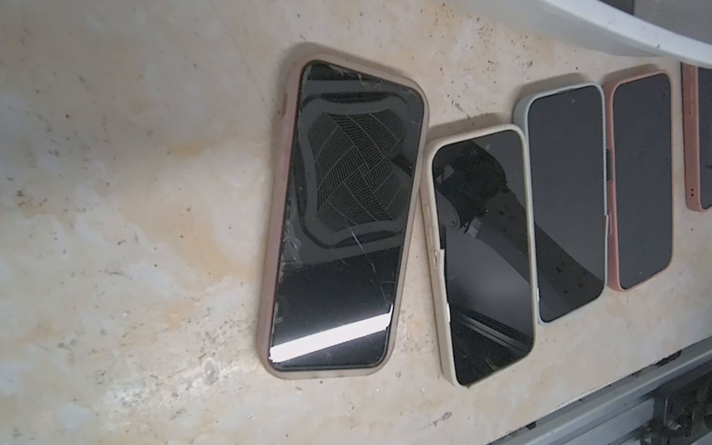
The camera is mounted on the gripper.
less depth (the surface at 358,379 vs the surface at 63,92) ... The surface at 63,92
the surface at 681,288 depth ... 0.39 m
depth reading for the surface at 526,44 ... 0.27 m
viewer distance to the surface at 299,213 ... 0.21 m
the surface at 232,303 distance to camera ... 0.21 m
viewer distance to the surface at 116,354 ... 0.19 m
